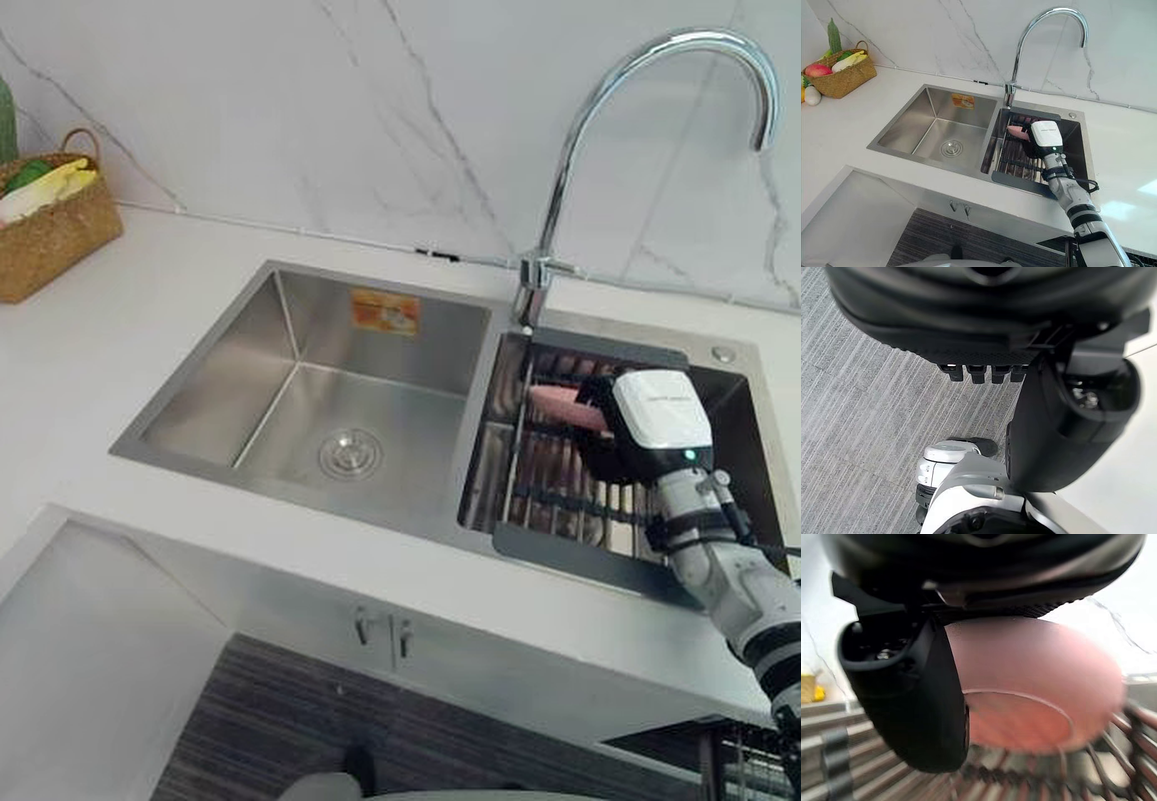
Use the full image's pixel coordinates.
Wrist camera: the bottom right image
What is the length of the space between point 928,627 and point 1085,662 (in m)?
0.081

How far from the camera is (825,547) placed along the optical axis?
0.143 feet

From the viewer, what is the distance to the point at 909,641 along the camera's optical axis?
52 millimetres

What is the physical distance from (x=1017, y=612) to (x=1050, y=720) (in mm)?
74

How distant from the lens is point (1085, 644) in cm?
9.0

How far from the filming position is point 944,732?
0.239 feet

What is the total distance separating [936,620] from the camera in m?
0.065

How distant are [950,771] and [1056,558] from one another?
0.359ft

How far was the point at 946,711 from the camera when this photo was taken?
69 mm

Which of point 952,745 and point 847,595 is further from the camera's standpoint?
point 952,745

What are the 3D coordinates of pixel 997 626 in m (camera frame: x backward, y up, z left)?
(-0.088, 0.023, -0.008)

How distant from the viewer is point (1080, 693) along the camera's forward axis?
10.1cm

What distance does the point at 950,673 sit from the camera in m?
0.072

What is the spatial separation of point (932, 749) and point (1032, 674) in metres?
0.062

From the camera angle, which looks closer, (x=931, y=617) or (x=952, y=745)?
(x=931, y=617)

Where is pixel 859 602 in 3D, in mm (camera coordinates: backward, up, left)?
(-52, 21, 38)

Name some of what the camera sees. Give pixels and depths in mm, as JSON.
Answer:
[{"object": "pink cup", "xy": [1040, 678], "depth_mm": 92}]

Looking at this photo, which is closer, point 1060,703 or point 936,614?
point 936,614
